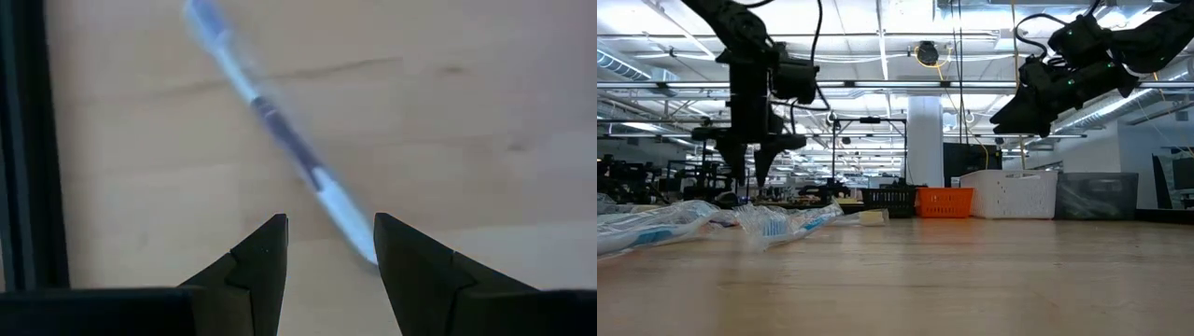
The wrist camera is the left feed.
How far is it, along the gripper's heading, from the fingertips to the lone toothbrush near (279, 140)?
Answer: Roughly 6.5 centimetres
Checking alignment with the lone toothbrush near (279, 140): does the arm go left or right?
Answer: Left
